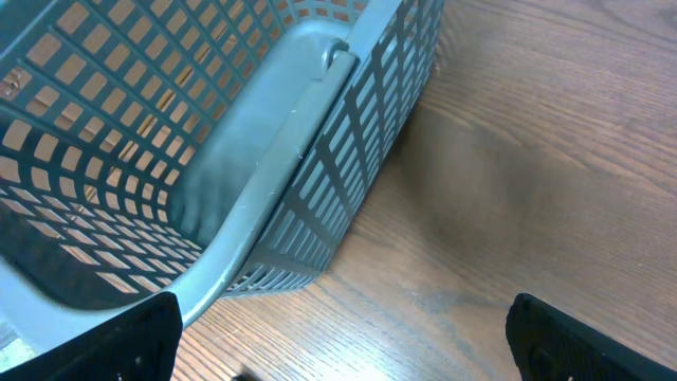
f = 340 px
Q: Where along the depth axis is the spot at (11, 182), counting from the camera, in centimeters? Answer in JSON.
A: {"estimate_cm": 27.1}
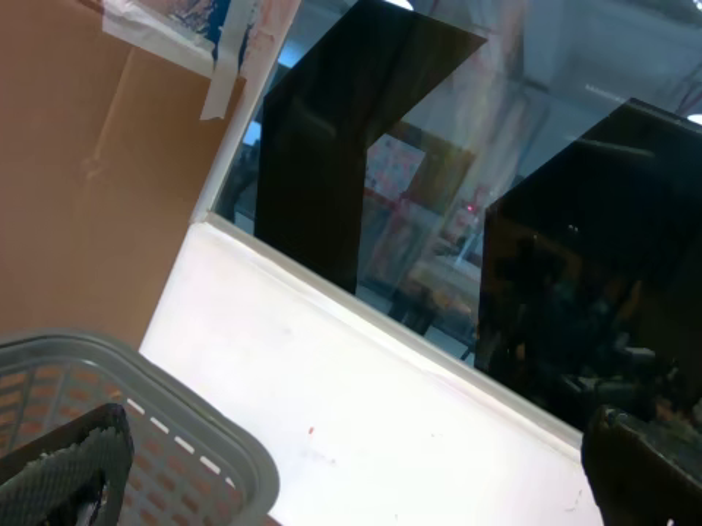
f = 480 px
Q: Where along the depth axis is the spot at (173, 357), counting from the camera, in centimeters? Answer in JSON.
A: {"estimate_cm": 83.2}
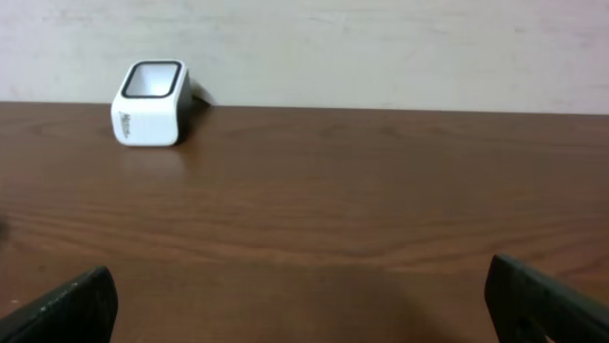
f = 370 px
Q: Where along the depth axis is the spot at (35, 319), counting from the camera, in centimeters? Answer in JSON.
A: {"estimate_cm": 6.8}
